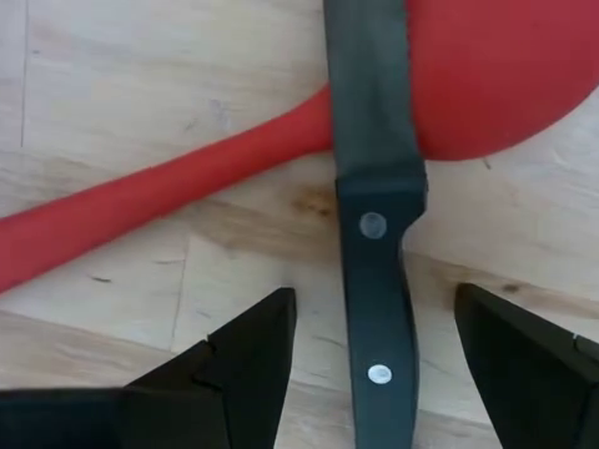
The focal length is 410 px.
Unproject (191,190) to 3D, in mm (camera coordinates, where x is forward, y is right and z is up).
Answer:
(94, -24, 8)

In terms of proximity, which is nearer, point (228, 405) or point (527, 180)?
point (228, 405)

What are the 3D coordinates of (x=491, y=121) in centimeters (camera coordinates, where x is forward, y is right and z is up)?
(8.1, 4.0, 2.2)

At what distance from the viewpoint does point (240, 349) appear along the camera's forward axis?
0.234 feet

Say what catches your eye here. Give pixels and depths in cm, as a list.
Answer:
- black-handled knife (371, 213): 8.3 cm
- red spoon (305, 112): 8.7 cm

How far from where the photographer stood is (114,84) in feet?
0.316

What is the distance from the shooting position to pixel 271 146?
3.52 inches

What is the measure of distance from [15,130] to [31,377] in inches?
2.82

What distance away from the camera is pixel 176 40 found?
0.301 feet

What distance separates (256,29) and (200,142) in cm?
2.8

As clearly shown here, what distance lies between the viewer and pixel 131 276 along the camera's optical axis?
110mm

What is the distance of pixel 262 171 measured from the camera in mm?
94

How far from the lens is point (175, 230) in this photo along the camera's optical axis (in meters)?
0.105

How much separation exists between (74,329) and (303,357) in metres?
0.065

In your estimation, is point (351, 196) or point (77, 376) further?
point (77, 376)

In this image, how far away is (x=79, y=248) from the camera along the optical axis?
0.336 feet

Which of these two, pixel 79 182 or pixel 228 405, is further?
pixel 79 182

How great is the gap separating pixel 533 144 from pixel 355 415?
78 millimetres
